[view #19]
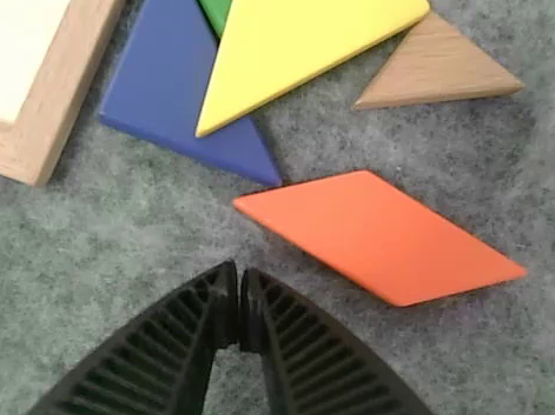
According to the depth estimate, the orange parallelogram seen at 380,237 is 131 mm from the camera.
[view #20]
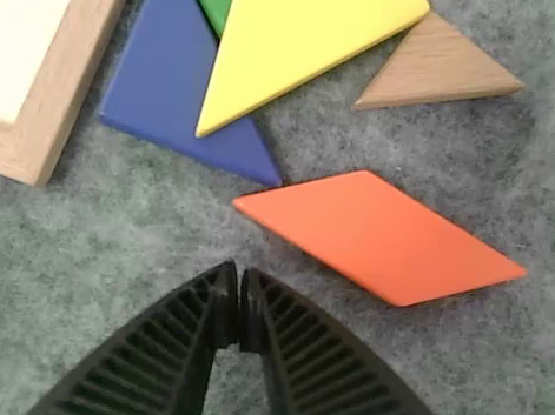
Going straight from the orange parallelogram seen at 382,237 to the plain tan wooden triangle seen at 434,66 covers 47 mm.
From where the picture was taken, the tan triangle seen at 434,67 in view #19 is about 139 mm away.
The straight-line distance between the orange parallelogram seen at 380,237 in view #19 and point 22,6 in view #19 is 104 mm.
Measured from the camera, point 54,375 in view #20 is 127 mm away.
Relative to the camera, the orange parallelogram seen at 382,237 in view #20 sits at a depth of 131 mm.
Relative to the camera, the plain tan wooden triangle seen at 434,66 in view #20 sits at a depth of 139 mm.
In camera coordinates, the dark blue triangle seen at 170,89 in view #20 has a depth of 125 mm.
